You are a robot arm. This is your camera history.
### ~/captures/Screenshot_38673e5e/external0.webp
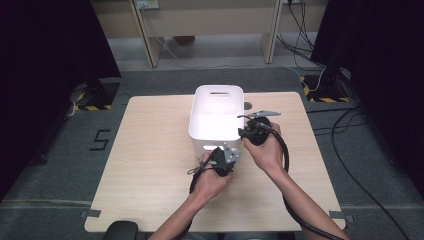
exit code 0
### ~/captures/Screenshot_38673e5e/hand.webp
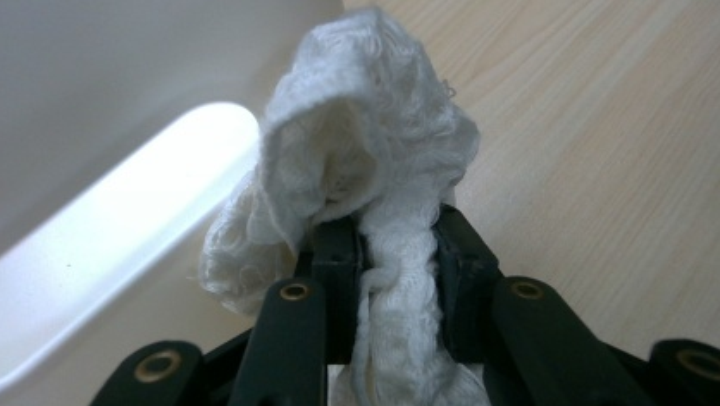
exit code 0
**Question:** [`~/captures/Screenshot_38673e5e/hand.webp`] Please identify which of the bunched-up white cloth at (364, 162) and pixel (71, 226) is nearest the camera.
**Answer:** bunched-up white cloth at (364, 162)

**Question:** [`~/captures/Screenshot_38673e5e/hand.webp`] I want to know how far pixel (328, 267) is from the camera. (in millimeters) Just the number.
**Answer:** 75

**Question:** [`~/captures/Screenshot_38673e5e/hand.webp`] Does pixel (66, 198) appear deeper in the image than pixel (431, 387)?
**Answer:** Yep

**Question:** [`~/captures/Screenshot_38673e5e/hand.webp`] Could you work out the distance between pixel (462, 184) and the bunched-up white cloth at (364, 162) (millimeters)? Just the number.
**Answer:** 108

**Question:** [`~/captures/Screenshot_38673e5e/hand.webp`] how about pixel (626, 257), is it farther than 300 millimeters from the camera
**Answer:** Nope

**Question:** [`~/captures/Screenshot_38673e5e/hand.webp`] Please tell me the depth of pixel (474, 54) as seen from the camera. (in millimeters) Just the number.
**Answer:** 216

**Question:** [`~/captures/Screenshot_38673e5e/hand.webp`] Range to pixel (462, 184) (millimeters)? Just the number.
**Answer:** 179

